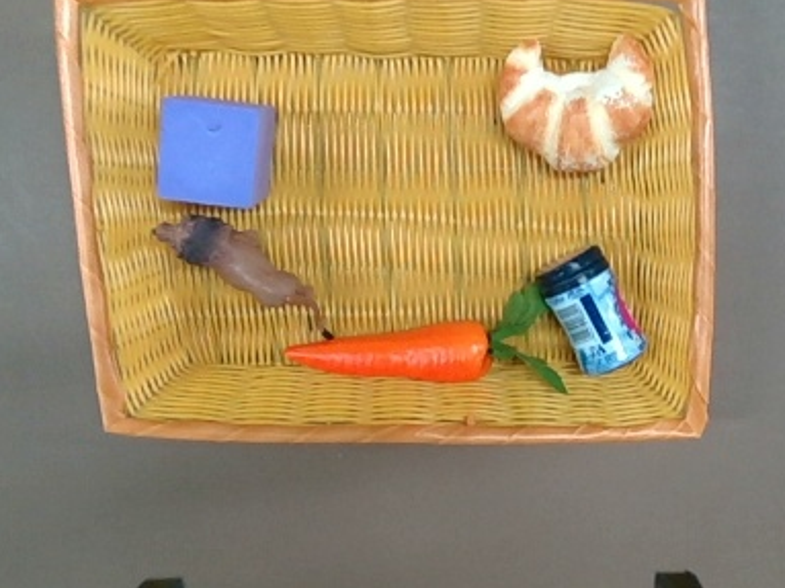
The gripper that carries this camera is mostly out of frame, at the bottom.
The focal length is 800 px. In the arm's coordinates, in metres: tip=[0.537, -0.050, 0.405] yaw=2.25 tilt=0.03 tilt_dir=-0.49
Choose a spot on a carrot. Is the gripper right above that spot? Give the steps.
Carrot: at (445, 351)
Where the gripper would land: (473, 309)
Error right in the image ≈ -0.017 m
Error up in the image ≈ -0.023 m
Image right, in the arm's axes = (cos(yaw), sin(yaw)) = (cos(2.25), sin(2.25)) = (-0.628, 0.778)
Image up, in the arm's axes = (-sin(yaw), cos(yaw)) = (-0.778, -0.628)
Move = error right · image right + error up · image up = -0.017 · (-0.628, 0.778) + (-0.023) · (-0.778, -0.628) = (0.029, 0.001) m
Goal = tip + move = (0.537, -0.050) + (0.029, 0.001) = (0.566, -0.049) m
Length of the move = √(0.029² + 0.001²) = 0.029 m
Lined up (within 0.02 m)? 0.029 ≥ 0.02, so no
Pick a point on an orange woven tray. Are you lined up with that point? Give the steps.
Orange woven tray: at (404, 207)
Where the gripper would land: (473, 309)
Error right in the image ≈ -0.047 m
Error up in the image ≈ 0.073 m
Image right, in the arm's axes = (cos(yaw), sin(yaw)) = (cos(2.25), sin(2.25)) = (-0.628, 0.778)
Image up, in the arm's axes = (-sin(yaw), cos(yaw)) = (-0.778, -0.628)
Move = error right · image right + error up · image up = -0.047 · (-0.628, 0.778) + 0.073 · (-0.778, -0.628) = (-0.027, -0.082) m
Goal = tip + move = (0.537, -0.050) + (-0.027, -0.082) = (0.510, -0.132) m
Length of the move = √((-0.027)² + (-0.082)²) = 0.086 m
Lined up (within 0.02 m)? 0.086 ≥ 0.02, so no
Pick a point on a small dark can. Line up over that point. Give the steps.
Small dark can: at (579, 285)
Where the gripper would land: (473, 309)
Error right in the image ≈ 0.070 m
Error up in the image ≈ 0.022 m
Image right, in the arm's axes = (cos(yaw), sin(yaw)) = (cos(2.25), sin(2.25)) = (-0.628, 0.778)
Image up, in the arm's axes = (-sin(yaw), cos(yaw)) = (-0.778, -0.628)
Move = error right · image right + error up · image up = 0.070 · (-0.628, 0.778) + 0.022 · (-0.778, -0.628) = (-0.061, 0.041) m
Goal = tip + move = (0.537, -0.050) + (-0.061, 0.041) = (0.476, -0.009) m
Length of the move = √((-0.061)² + 0.041²) = 0.073 m
Already lined up (within 0.02 m)? 0.073 ≥ 0.02, so no
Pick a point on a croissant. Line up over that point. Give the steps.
Croissant: at (574, 119)
Where the gripper would land: (473, 309)
Error right in the image ≈ 0.066 m
Error up in the image ≈ 0.127 m
Image right, in the arm's axes = (cos(yaw), sin(yaw)) = (cos(2.25), sin(2.25)) = (-0.628, 0.778)
Image up, in the arm's axes = (-sin(yaw), cos(yaw)) = (-0.778, -0.628)
Move = error right · image right + error up · image up = 0.066 · (-0.628, 0.778) + 0.127 · (-0.778, -0.628) = (-0.140, -0.028) m
Goal = tip + move = (0.537, -0.050) + (-0.140, -0.028) = (0.397, -0.078) m
Length of the move = √((-0.140)² + (-0.028)²) = 0.143 m
Already lined up (within 0.02 m)? 0.143 ≥ 0.02, so no
